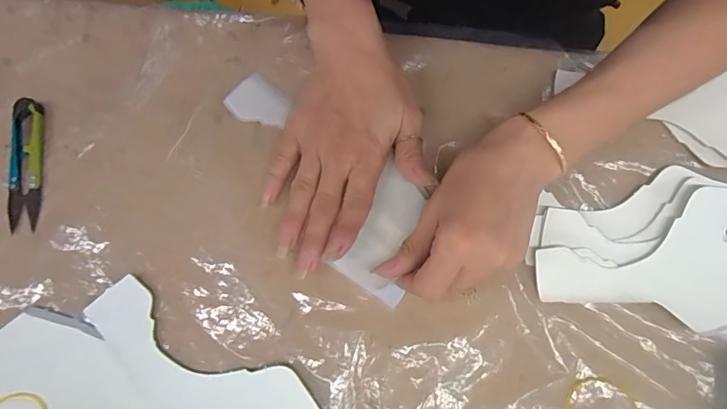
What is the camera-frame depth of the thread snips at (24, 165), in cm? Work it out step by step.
Edges: (22, 97), (16, 231)
Real size across the view ~ 9.5 cm
Size in the image = sqrt((22 - 16)**2 + (231 - 97)**2) = 134 px
Focal length ~ 460 px
Depth = focal length * real size / size in the image = 460 * 9.5 / 134 = 32.6 cm
